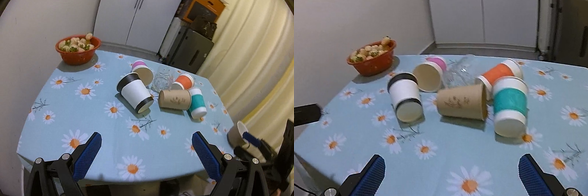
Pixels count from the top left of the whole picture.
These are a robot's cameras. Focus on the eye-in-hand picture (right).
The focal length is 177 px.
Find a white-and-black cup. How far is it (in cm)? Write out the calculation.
Pixel: (406, 97)
Opposite edges: (391, 101), (420, 95)
Size in the image = √((420 − 391)² + (101 − 95)²) = 30 px
Actual size ≈ 6.1 cm
Depth = focal length × actual size / size in the image = 177 × 6.1 / 30 = 36.0 cm
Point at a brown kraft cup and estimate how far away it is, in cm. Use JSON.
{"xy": [461, 102], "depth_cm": 31.1}
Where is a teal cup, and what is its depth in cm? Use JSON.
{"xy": [510, 108], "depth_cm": 27.3}
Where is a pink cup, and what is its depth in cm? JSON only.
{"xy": [429, 73], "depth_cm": 40.6}
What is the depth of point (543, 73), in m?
0.445
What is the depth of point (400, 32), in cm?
122.1
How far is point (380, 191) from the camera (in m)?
0.244
